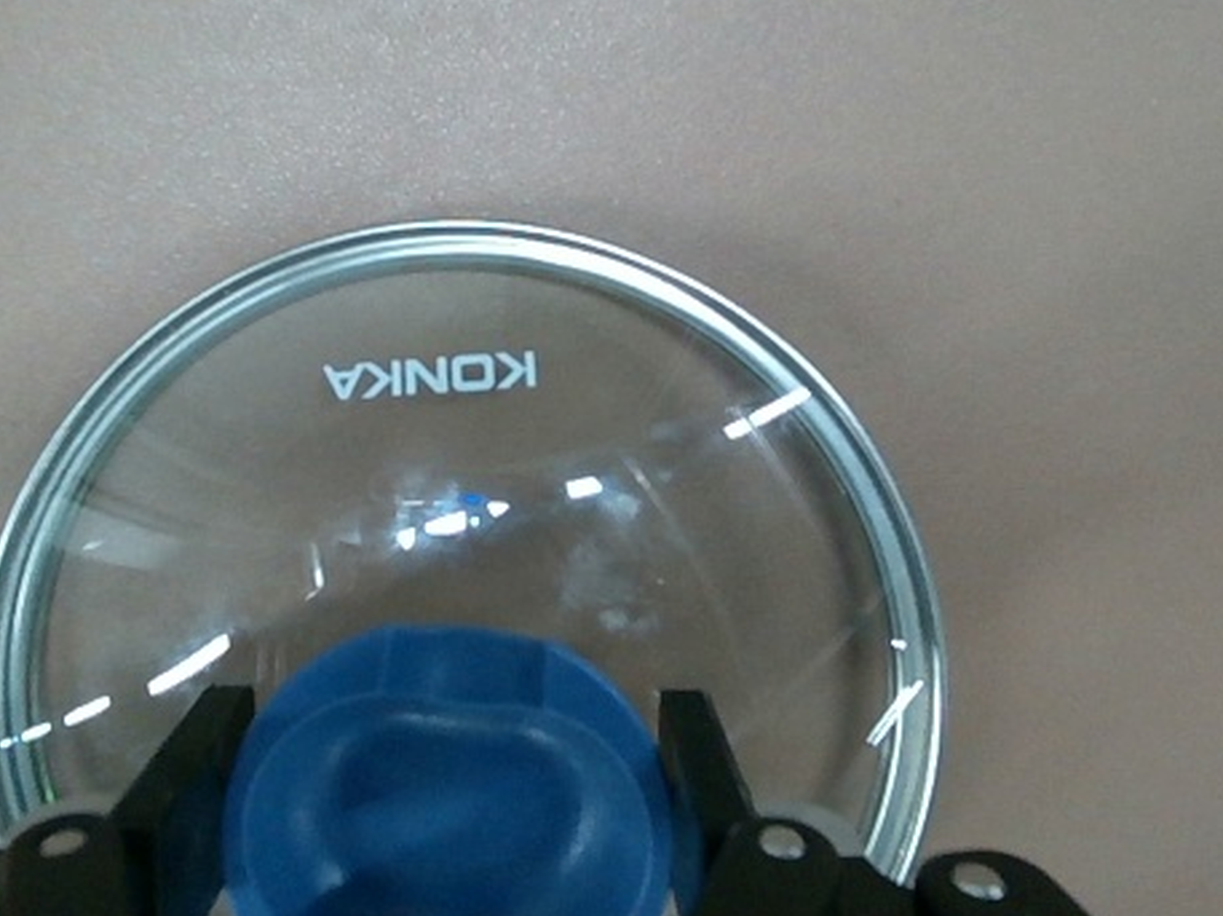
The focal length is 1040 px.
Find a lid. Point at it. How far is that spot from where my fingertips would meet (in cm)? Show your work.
Where the fingertips would meet: at (454, 733), depth ≈ 16.4 cm
Lid: at (491, 424), depth ≈ 18.6 cm
Ahead = object depth - fingertip depth = 18.6 - 16.4 = 2.2 cm
Right of the fingertips ≈ 0.5 cm
Down from the fingertips ≈ -4.7 cm
Total distance = √(ahead² + right² + down²) = √(2.2² + 0.5² + (-4.7)²) = 5.2 cm
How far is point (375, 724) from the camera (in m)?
0.133
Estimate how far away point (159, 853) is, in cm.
12.3
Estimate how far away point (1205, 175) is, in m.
0.201
